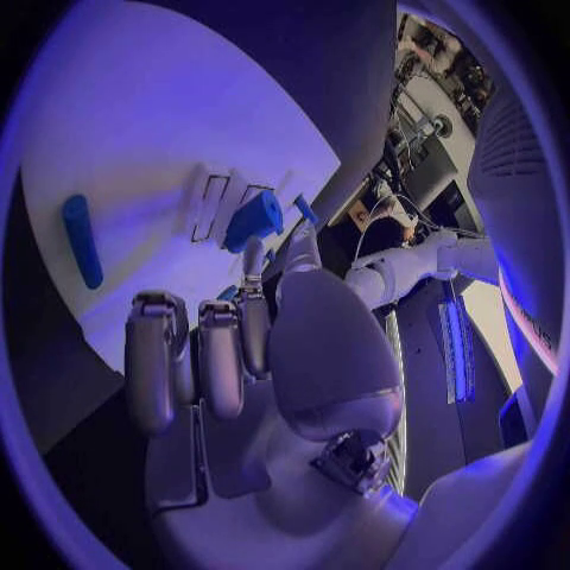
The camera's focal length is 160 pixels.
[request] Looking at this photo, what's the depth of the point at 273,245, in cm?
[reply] About 34.0 cm.
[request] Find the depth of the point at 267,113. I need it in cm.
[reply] About 9.6 cm.
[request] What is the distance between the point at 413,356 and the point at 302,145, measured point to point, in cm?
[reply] About 269.8 cm.
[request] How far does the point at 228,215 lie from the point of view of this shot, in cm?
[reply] About 13.5 cm.
